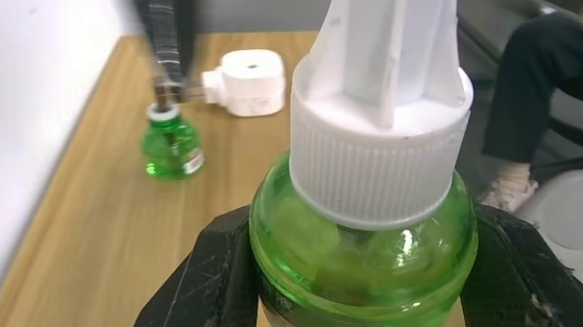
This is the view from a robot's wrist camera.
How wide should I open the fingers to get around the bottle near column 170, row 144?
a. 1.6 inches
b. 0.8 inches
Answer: a
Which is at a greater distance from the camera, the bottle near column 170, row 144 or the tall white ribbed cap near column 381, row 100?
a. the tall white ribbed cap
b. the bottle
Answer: b
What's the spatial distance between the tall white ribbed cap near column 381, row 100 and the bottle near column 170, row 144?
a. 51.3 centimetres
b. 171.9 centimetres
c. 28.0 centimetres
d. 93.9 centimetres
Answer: c
